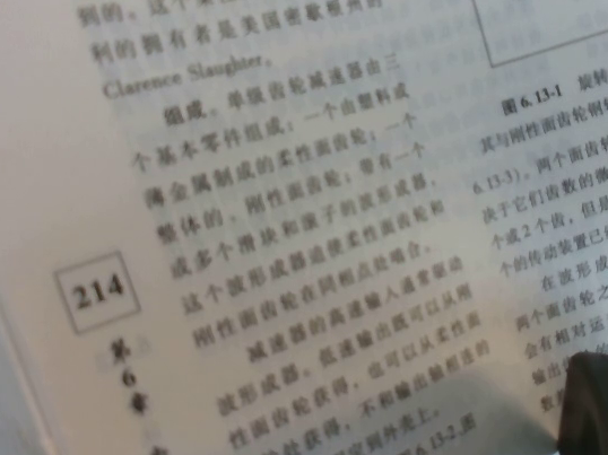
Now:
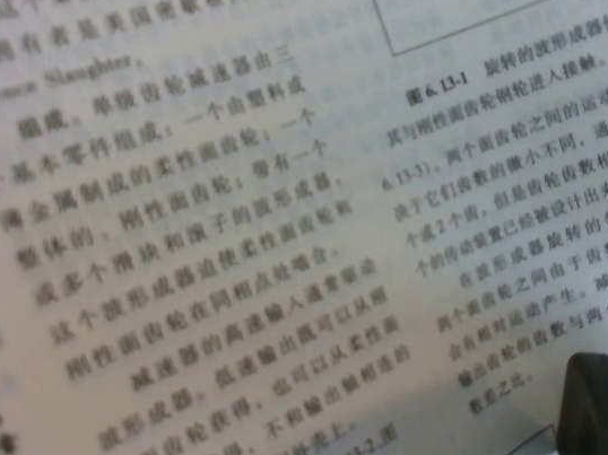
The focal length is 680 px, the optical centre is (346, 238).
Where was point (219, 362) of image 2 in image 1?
[323, 343]
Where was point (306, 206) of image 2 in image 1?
[404, 203]
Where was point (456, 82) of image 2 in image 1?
[550, 95]
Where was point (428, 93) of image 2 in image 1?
[523, 103]
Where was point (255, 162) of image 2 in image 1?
[362, 159]
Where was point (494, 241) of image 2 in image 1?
[579, 248]
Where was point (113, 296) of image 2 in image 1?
[237, 274]
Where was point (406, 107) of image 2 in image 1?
[501, 116]
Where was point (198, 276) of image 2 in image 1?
[309, 261]
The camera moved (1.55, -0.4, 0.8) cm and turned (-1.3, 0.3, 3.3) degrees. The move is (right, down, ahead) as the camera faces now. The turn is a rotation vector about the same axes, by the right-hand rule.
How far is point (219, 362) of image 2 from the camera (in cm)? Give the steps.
Match in image 1: (323, 343)
Lens distortion: small
Without the rotation = (323, 343) rotated by (1.3, -0.3, -3.3) degrees = (325, 329)
Disparity in x = 325 − 219 = 106 px
Pixels from centre = 325 − 346 = -21 px
Depth = (focal length × move right − pixels from centre × move ahead) / disparity = (680 × 1.55 − (-21) × 0.8) / 106 = (1054 − (-16.8)) / 106 = 1070.8 / 106 = 10.1 cm
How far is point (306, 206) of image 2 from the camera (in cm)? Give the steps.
Match in image 1: (404, 203)
Lens distortion: small
Without the rotation = (404, 203) rotated by (1.3, -0.3, -3.3) degrees = (398, 184)
Disparity in x = 398 − 306 = 92 px
Pixels from centre = 398 − 346 = 52 px
Depth = (focal length × move right − pixels from centre × move ahead) / disparity = (680 × 1.55 − 52 × 0.8) / 92 = (1054 − 41.6) / 92 = 1012.4 / 92 = 11.0 cm
